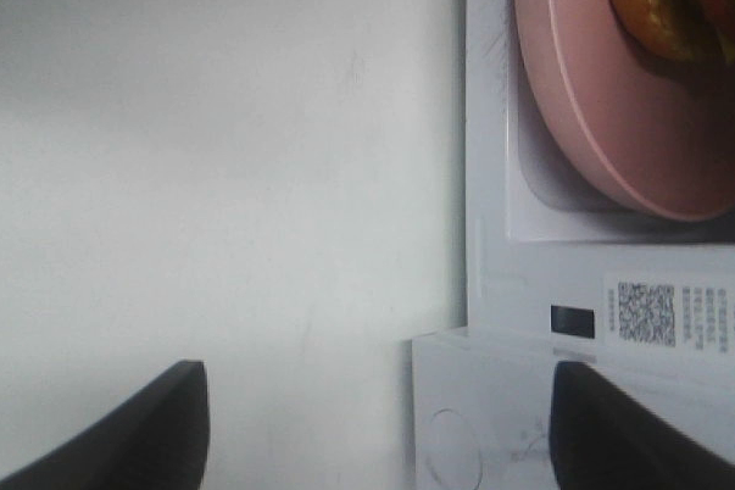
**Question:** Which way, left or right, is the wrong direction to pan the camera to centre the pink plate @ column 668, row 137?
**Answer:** Left.

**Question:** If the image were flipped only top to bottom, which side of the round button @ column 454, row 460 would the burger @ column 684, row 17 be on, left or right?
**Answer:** Right.

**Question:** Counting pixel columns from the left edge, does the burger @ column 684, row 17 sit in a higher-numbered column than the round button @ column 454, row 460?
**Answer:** Yes.

